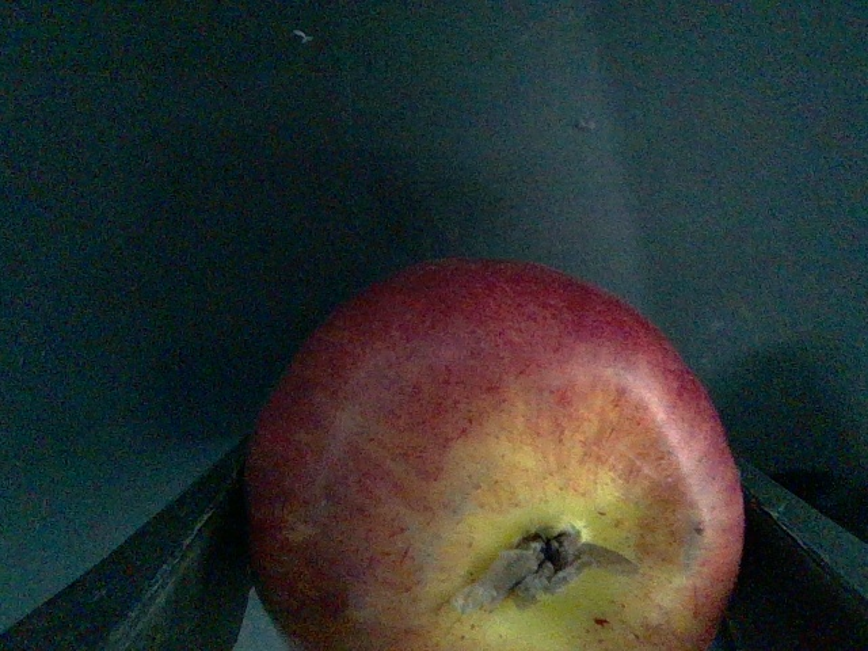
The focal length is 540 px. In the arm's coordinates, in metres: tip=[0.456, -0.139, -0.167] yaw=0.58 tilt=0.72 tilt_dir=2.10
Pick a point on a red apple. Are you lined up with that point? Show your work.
Red apple: at (495, 463)
Going straight down, the gripper lands at: (476, 453)
Gap right in the image ≈ -0.002 m
Gap up in the image ≈ 0.000 m
Image right, in the arm's axes = (cos(yaw), sin(yaw)) = (cos(0.58), sin(0.58)) = (0.836, 0.548)
Image up, in the arm's axes = (-sin(yaw), cos(yaw)) = (-0.548, 0.836)
Move = gap right × image right + gap up × image up = -0.002 × (0.836, 0.548) + 0.000 × (-0.548, 0.836) = (-0.002, -0.001) m
Goal = tip + move = (0.456, -0.139) + (-0.002, -0.001) = (0.454, -0.140) m
Distance to move = √((-0.002)² + (-0.001)²) = 0.002 m
Lined up (within 0.02 m)? 0.002 < 0.02, so yes
